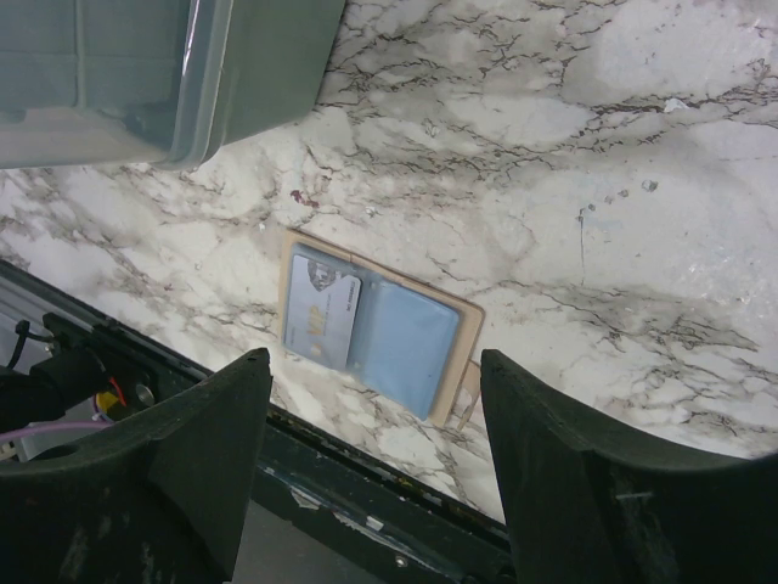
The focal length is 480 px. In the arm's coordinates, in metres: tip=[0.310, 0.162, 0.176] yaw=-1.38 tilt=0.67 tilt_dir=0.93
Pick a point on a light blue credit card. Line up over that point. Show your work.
Light blue credit card: pixel (322, 292)
Spot straight below the gripper: (513, 234)
Error right in the picture ~ -0.133 m
Error up in the picture ~ -0.054 m
Picture right, in the arm's axes = (cos(yaw), sin(yaw)) = (cos(-1.38), sin(-1.38)) = (0.190, -0.982)
Picture up, in the arm's axes = (-sin(yaw), cos(yaw)) = (0.982, 0.190)
Move = error right * picture right + error up * picture up = -0.133 * (0.190, -0.982) + (-0.054) * (0.982, 0.190) = (-0.078, 0.120) m
Goal = tip + move = (0.310, 0.162) + (-0.078, 0.120) = (0.232, 0.282) m
Length of the move = sqrt((-0.078)**2 + 0.120**2) = 0.143 m
Already lined up (within 0.02 m)? 0.143 >= 0.02, so no
